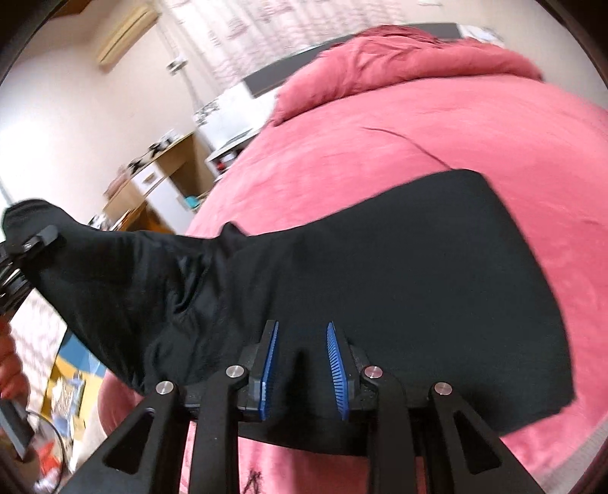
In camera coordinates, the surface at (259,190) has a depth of 42.9 cm.
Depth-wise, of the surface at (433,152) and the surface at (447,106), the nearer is the surface at (433,152).
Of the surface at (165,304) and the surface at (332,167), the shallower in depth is the surface at (165,304).
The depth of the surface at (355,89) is 82.6 cm.
